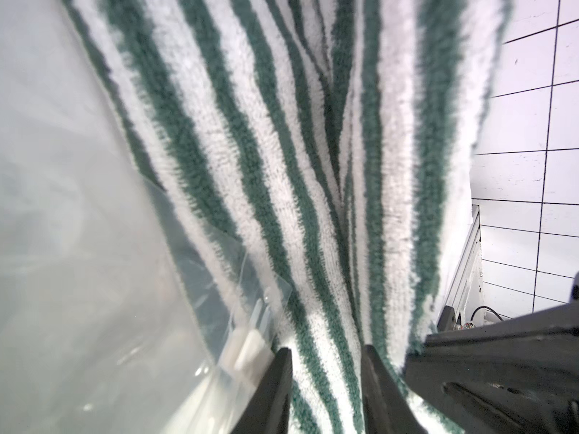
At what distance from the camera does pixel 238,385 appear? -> 8.4 cm.
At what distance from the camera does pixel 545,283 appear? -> 40.2 cm.
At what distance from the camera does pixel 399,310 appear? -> 9.8 cm.
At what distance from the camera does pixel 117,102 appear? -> 6.7 cm.
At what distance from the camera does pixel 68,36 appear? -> 6.1 cm.
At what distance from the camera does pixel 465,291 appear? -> 38.7 cm.
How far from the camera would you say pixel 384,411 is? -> 6.1 cm.
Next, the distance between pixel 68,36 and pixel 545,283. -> 64.2 cm.
